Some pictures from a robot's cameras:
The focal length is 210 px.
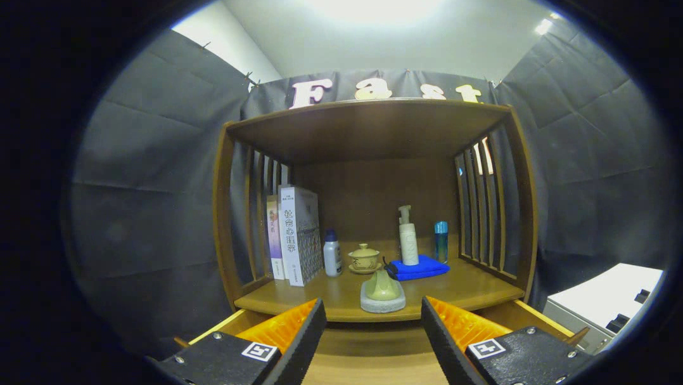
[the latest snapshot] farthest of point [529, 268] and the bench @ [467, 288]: The bench @ [467, 288]
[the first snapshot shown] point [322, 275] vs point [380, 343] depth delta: 20 cm
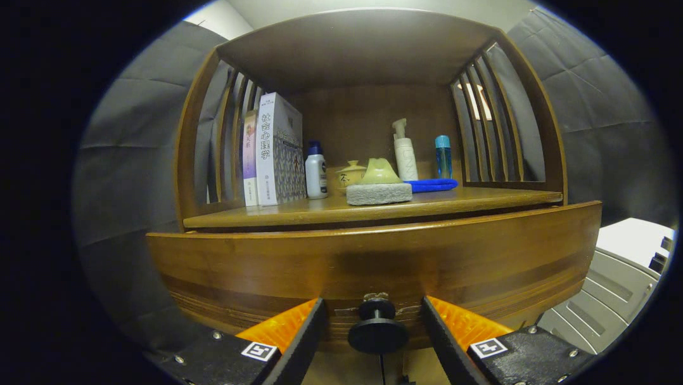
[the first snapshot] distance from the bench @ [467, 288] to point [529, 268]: 14 cm
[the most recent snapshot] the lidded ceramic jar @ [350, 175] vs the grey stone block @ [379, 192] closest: The grey stone block
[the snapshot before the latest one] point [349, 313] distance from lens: 28 cm
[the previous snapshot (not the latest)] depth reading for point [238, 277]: 34 cm
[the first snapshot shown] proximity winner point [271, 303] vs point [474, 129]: Point [271, 303]
